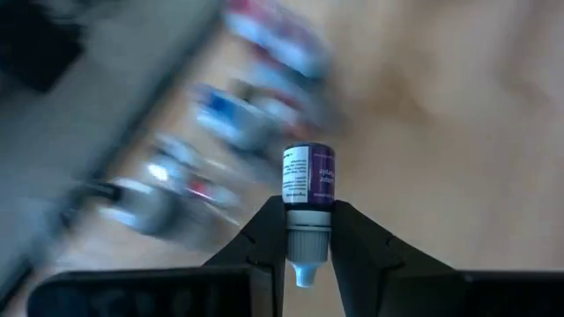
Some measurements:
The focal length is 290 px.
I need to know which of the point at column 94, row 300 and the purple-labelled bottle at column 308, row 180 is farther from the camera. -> The purple-labelled bottle at column 308, row 180.
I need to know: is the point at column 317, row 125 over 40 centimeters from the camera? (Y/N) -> N.
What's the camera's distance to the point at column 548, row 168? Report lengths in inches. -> About 8 inches.
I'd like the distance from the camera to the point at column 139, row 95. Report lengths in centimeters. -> About 37 centimeters.
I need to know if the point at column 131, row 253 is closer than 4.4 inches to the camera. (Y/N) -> N.
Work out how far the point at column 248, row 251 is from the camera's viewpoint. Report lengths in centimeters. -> About 6 centimeters.
